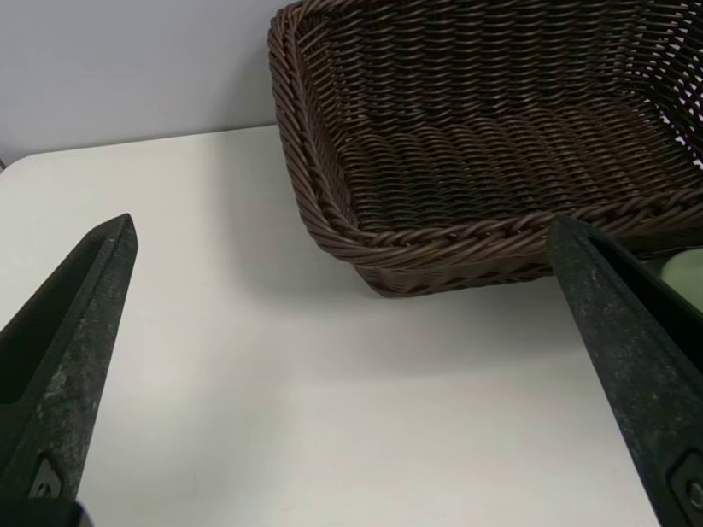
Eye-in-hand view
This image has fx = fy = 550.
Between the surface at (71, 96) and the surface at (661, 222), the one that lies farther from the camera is the surface at (71, 96).
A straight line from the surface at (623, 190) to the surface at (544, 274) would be 0.08 metres long.
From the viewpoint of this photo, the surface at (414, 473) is 0.28 metres away.
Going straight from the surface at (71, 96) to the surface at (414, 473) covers 0.34 metres.
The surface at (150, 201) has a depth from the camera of 0.38 metres.
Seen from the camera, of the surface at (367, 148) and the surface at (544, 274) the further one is the surface at (367, 148).
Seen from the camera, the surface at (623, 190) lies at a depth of 0.37 metres.
